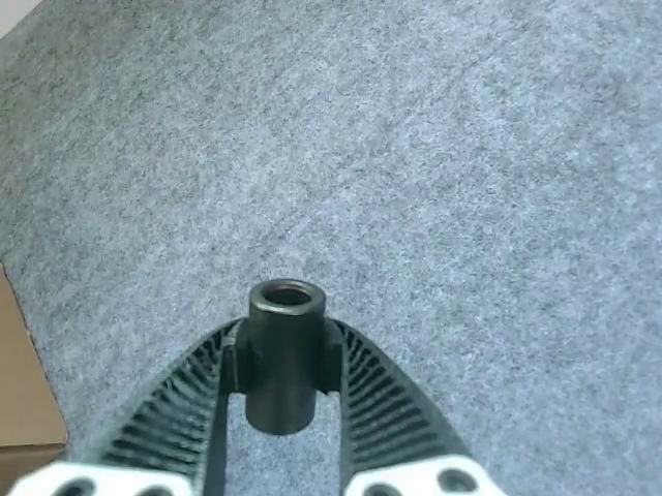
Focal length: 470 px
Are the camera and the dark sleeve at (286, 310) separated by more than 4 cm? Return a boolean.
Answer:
true
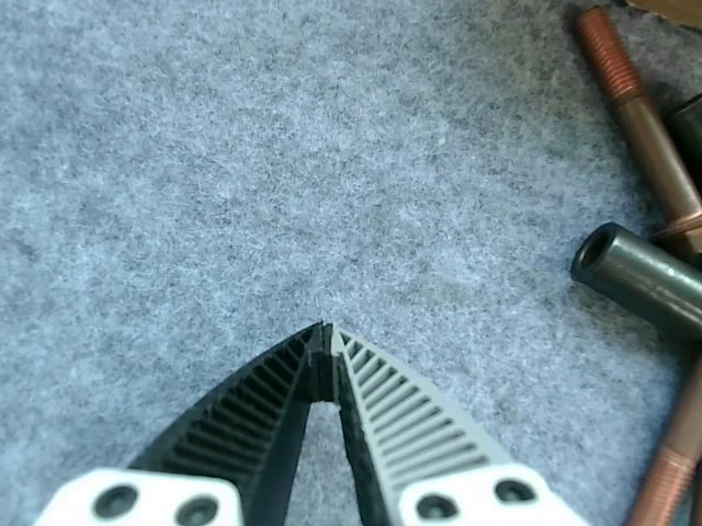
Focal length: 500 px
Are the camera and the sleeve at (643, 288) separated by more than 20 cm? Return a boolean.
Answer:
false
